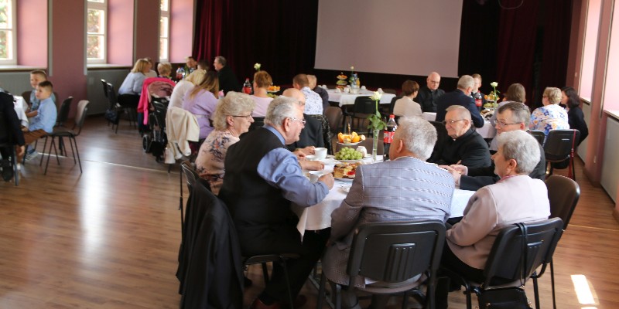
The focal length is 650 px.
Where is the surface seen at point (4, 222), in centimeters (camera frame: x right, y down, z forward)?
(-246, 55, 520)

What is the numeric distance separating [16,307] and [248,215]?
4.86 feet

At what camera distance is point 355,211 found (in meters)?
3.03

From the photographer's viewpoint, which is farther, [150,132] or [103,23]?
[103,23]

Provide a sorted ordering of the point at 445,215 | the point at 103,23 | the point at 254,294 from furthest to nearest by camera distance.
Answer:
the point at 103,23, the point at 254,294, the point at 445,215

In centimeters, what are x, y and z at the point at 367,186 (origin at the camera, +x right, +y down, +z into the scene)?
(26, 15, 293)

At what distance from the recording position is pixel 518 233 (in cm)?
290

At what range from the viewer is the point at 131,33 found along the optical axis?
12.0 meters

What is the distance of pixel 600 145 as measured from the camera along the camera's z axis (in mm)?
7672

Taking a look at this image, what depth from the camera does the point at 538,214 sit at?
304cm

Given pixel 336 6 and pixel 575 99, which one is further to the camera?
pixel 336 6

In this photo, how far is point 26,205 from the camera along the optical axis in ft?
18.8

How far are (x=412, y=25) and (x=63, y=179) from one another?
8.98m

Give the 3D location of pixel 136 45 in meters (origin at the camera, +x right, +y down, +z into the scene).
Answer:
(-3.27, -2.07, 12.20)

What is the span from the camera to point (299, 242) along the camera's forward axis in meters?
3.49

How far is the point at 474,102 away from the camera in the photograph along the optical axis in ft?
23.5

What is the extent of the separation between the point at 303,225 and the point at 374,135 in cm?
133

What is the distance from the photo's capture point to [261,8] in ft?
48.5

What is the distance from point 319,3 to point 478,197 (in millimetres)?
12227

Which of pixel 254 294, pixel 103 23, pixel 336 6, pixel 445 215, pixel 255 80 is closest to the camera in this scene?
pixel 445 215

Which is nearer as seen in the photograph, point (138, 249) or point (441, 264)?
point (441, 264)

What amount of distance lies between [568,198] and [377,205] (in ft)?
3.91

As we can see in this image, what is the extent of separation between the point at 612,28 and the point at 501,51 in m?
5.56
